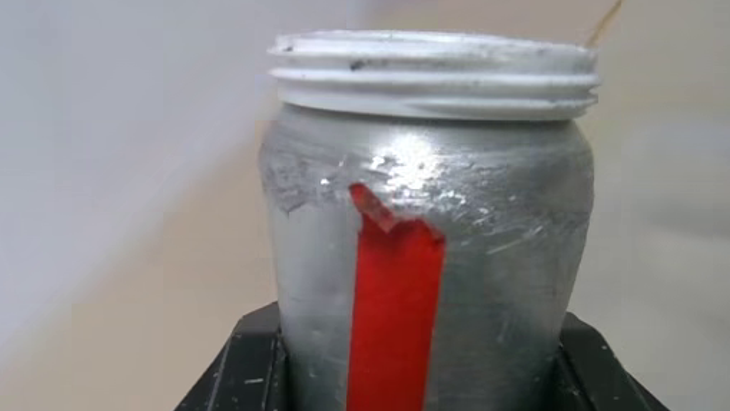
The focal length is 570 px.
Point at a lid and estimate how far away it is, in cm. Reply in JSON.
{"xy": [463, 76], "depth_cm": 5.9}
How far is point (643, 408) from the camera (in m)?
0.066
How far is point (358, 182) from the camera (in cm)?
6.1
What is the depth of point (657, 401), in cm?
6.7
